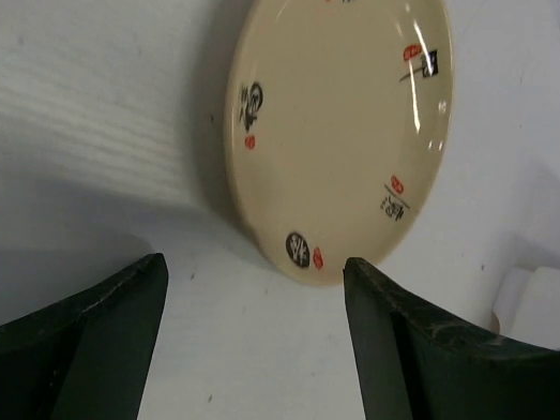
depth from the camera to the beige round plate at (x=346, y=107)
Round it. 19 cm
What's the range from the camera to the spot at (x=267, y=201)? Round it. 17 cm
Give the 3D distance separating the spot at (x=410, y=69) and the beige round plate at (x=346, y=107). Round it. 5 cm
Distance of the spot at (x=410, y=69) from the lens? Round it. 22 cm
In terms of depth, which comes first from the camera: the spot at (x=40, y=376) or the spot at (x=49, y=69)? the spot at (x=40, y=376)
